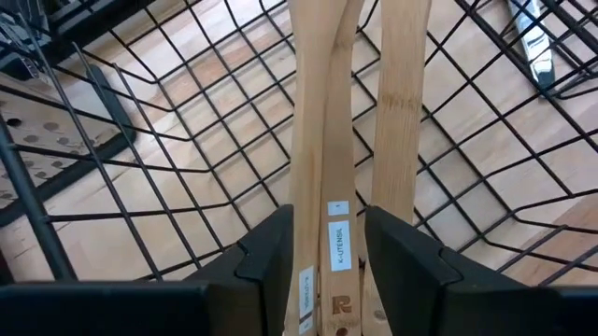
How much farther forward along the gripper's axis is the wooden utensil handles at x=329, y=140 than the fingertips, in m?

0.058

